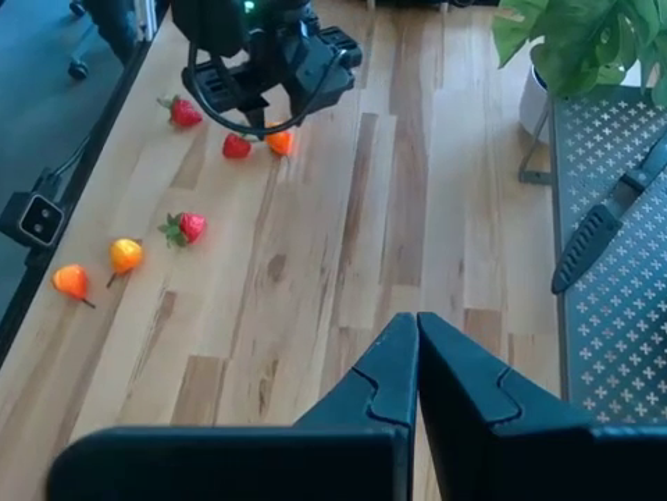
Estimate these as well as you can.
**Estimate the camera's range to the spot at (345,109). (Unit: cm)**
Measured from the camera, the spot at (345,109) is 57.2 centimeters away.

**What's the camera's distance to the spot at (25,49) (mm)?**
In this image, the depth of the spot at (25,49) is roughly 1972 millimeters.

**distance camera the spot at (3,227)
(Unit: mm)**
The range from the camera to the spot at (3,227) is 476 millimeters.

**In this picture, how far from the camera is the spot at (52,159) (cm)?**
In camera coordinates, the spot at (52,159) has a depth of 168.0 centimeters.

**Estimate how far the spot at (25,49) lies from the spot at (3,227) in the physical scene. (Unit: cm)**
The Euclidean distance from the spot at (3,227) to the spot at (25,49) measures 193.9 centimeters.

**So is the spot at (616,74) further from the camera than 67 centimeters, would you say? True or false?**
False.

